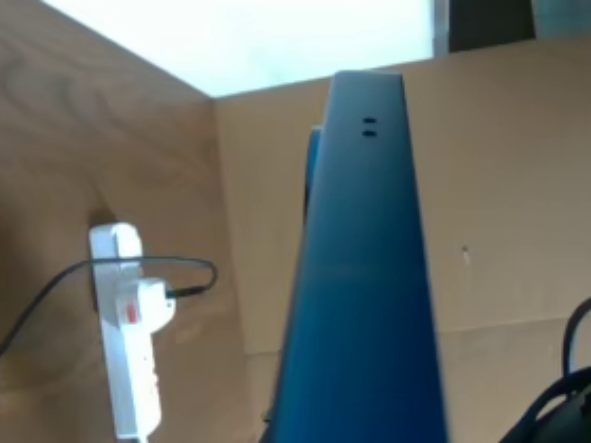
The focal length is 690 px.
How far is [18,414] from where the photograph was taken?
535 mm

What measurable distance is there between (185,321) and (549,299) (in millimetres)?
515

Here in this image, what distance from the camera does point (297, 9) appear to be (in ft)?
2.510

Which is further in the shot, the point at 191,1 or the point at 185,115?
the point at 185,115

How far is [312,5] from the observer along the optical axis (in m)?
0.755

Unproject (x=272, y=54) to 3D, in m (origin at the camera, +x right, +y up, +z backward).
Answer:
(-0.029, 0.222, -0.920)

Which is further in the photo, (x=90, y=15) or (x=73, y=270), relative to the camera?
(x=90, y=15)

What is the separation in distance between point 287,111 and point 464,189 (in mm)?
301

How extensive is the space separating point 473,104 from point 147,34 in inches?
18.91

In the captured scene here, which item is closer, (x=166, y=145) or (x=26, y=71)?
(x=26, y=71)

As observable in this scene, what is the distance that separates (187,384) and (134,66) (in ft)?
1.275

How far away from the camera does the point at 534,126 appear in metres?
0.977

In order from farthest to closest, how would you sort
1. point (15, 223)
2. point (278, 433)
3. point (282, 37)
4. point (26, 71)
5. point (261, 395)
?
point (261, 395), point (282, 37), point (26, 71), point (15, 223), point (278, 433)

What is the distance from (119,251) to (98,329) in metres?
0.077

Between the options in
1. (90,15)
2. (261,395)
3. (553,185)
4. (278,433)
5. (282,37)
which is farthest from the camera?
(261,395)

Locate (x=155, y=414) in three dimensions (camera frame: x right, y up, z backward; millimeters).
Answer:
(-139, -194, -705)

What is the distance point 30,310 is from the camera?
22.46 inches

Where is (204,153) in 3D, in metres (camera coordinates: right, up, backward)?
(-0.133, 0.101, -1.043)

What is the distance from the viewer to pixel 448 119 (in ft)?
3.311

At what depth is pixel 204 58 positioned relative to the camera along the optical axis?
0.907m

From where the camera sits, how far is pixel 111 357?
2.204 ft

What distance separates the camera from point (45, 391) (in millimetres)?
575

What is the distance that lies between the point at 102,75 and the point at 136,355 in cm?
29.8
